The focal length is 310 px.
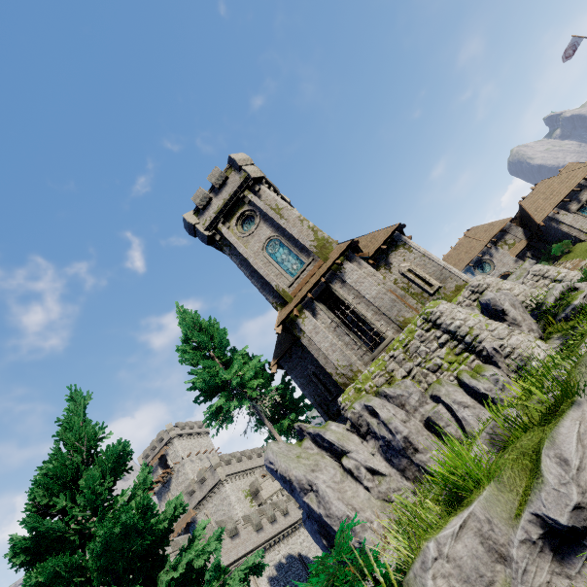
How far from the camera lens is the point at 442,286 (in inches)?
724

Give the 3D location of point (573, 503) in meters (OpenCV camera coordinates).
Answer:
(2.90, 2.17, 3.19)

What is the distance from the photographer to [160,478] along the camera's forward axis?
6097cm

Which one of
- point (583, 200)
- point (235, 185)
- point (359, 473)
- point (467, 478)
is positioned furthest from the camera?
point (583, 200)

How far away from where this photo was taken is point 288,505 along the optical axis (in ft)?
138

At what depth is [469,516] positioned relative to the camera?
3.75 metres

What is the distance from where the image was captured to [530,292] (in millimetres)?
15318

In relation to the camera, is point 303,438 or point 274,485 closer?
point 303,438

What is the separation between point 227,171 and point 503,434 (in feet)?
85.7

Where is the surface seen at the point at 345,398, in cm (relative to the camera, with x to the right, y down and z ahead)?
(260, 528, 1549)

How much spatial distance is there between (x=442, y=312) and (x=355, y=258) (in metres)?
5.93

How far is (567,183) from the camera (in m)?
30.0

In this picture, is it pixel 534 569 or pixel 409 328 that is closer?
pixel 534 569

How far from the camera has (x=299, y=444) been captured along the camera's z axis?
52.1 feet

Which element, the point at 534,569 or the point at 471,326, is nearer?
the point at 534,569

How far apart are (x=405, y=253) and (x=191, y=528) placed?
56.0 m

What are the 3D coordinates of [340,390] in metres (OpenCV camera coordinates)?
(2.98, 6.12, 19.58)

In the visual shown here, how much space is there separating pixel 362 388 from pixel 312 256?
28.7ft

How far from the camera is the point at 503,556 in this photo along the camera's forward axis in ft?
11.3

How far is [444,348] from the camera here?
1393 cm

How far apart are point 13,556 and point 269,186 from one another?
80.3ft

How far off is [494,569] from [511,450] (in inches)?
55.0

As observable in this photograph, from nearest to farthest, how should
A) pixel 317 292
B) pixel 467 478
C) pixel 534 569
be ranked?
pixel 534 569
pixel 467 478
pixel 317 292
